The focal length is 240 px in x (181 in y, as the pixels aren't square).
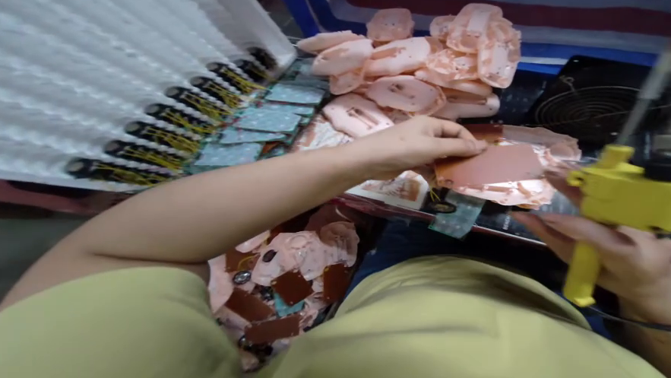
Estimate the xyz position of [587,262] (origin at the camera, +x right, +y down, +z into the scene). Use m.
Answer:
(0.158, 0.066, 0.122)

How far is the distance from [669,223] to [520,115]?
0.282 m

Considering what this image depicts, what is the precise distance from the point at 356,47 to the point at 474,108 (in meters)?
0.198

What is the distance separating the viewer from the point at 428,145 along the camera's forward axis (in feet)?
0.531

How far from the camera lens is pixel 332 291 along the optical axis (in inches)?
20.61

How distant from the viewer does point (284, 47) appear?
1.304 ft

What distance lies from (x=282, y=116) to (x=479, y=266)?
1.248 ft

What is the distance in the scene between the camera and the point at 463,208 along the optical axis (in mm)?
256

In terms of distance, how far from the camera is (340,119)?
35.0 centimetres

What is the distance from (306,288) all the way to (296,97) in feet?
1.452

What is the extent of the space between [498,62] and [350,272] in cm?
55.3

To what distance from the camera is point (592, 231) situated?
98 millimetres

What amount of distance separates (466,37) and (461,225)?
0.337m

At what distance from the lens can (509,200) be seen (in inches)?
8.71

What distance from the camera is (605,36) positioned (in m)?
0.223

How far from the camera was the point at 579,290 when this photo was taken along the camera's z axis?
13.6cm

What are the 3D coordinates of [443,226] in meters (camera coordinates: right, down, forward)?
(0.123, 0.060, 0.268)

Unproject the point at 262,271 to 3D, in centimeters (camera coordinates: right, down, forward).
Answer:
(-11.8, 19.5, 54.4)
